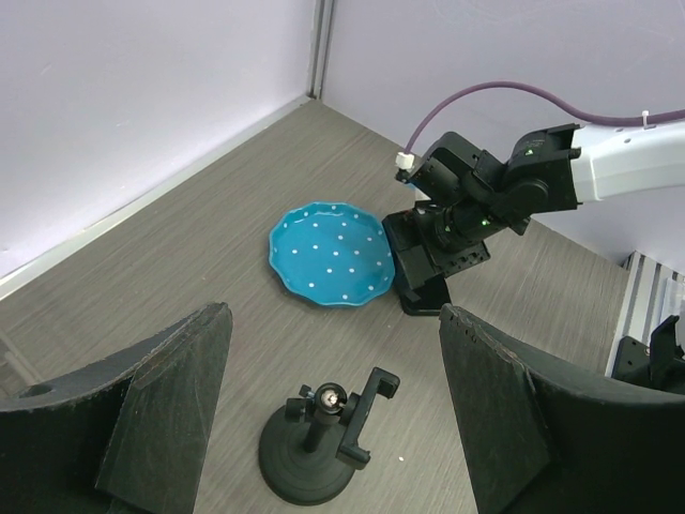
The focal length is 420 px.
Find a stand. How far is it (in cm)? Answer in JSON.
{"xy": [310, 455], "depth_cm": 45.5}
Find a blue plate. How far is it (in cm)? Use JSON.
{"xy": [329, 254], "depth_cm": 64.0}
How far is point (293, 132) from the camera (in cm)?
82.5
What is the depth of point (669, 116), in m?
0.35
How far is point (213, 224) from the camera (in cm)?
65.2
